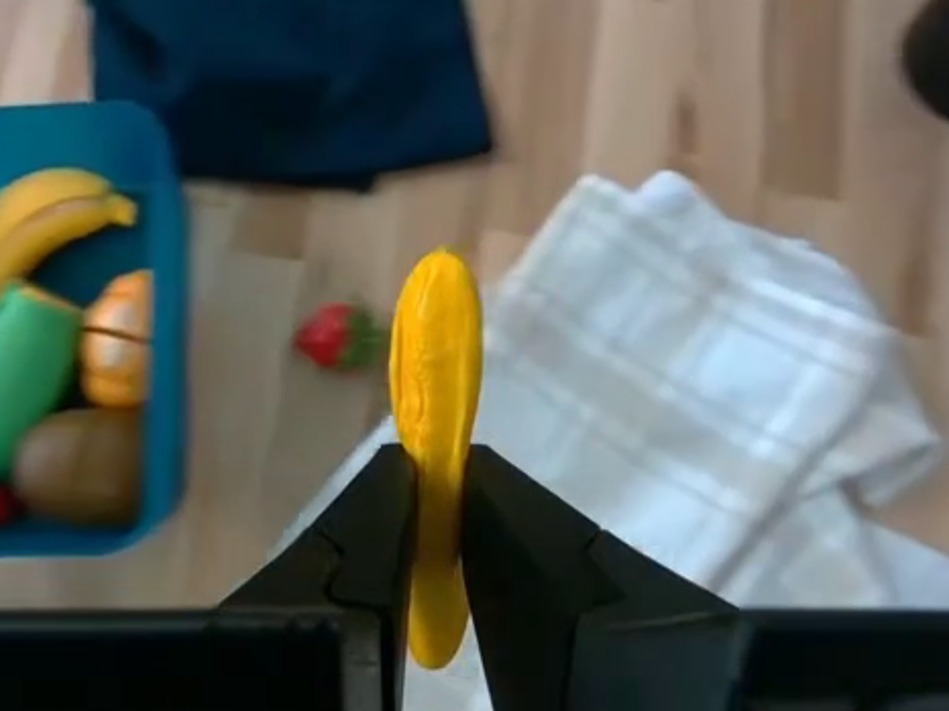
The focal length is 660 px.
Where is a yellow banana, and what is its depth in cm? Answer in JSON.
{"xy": [436, 316], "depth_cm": 10.0}
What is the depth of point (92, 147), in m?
0.304
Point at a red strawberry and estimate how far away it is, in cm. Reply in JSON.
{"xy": [337, 337], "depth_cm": 29.5}
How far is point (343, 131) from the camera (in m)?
0.337
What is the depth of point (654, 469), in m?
0.296
